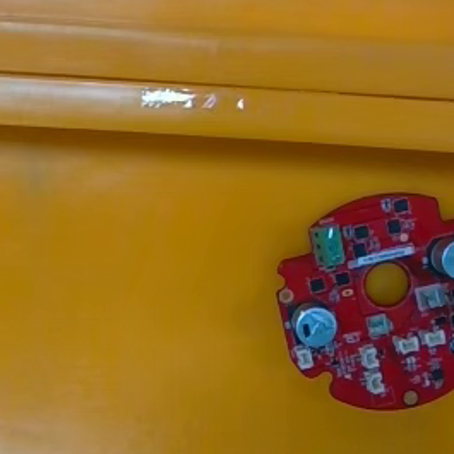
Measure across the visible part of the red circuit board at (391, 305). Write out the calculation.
True size ≈ 9.1 cm
Edges: (369, 197), (412, 406)
Apparent size = √((412 − 369)² + (406 − 197)²) = 213 px
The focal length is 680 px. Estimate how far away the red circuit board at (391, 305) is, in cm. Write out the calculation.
Distance = focal length × true size / apparent size = 680 × 9.1 / 213 = 29.1 cm
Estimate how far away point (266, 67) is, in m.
0.201
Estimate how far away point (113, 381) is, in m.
0.301
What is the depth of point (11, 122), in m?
0.208
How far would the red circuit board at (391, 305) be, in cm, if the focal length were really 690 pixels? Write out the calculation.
Distance = focal length × true size / apparent size = 690 × 9.1 / 213 = 29.5 cm
